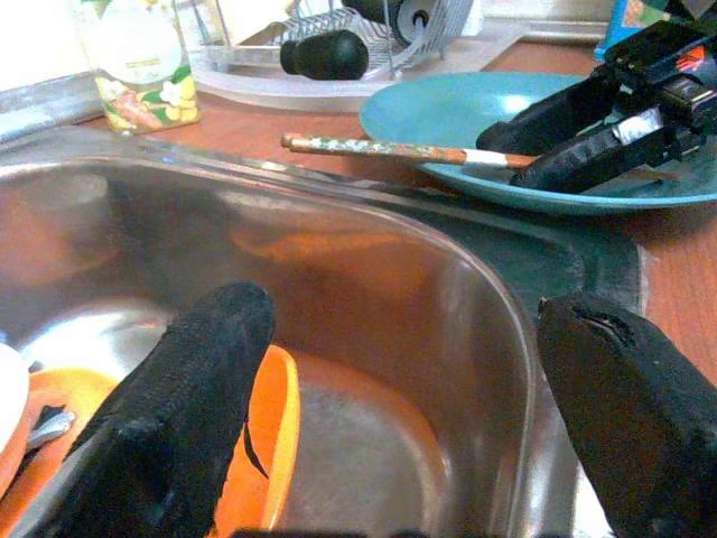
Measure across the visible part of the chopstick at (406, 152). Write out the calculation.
True size: about 12.3 cm
Endpoints: (281, 141), (530, 163)
Size in pixels = sqrt((530 - 281)^2 + (163 - 141)^2) = 250 px
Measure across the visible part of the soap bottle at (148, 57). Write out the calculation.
True size: about 7.1 cm
Endpoints: (95, 71), (185, 48)
Size in pixels = sqrt((185 - 95)^2 + (71 - 48)^2) = 93 px
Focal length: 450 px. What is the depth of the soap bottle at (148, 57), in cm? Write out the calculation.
Distance = focal length * true size / size in pixels = 450 * 7.1 / 93 = 34.4 cm
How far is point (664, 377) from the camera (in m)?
0.07
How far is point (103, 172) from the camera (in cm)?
32.6
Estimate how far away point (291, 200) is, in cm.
28.1
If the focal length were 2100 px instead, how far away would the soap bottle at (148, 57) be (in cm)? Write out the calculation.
Distance = focal length * true size / size in pixels = 2100 * 7.1 / 93 = 160.3 cm
